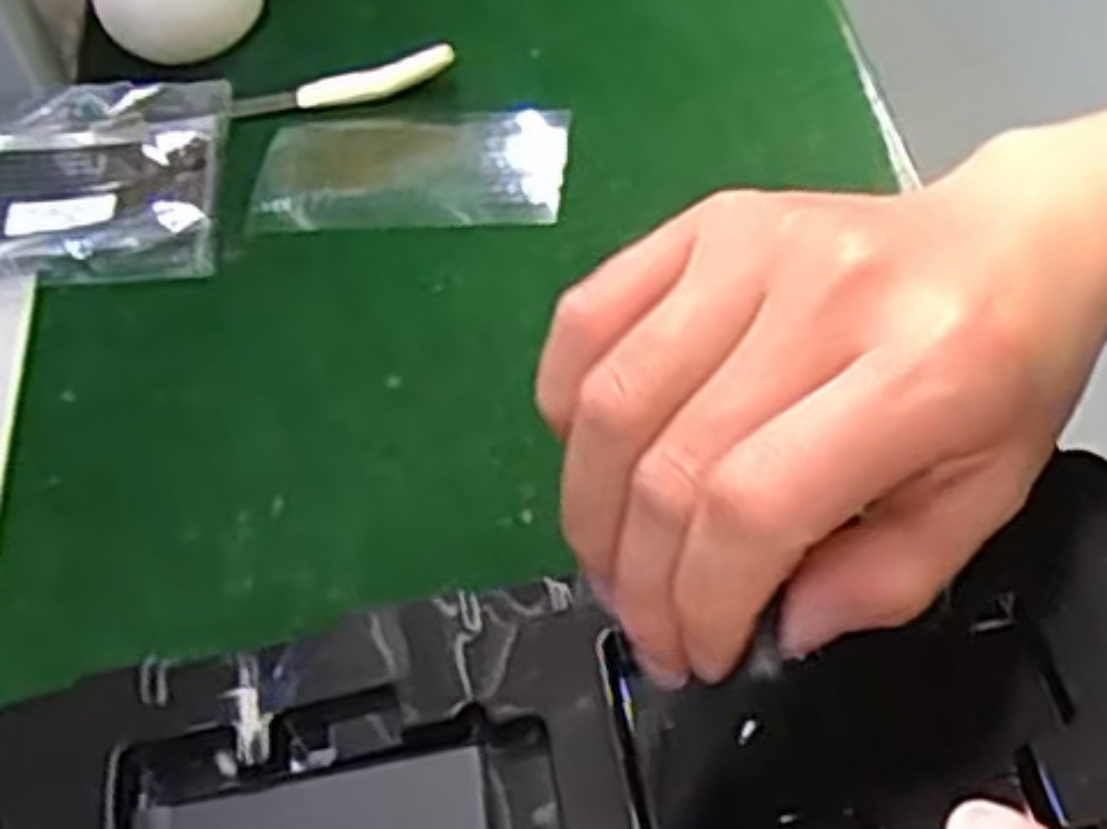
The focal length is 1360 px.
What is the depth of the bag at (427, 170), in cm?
48.7
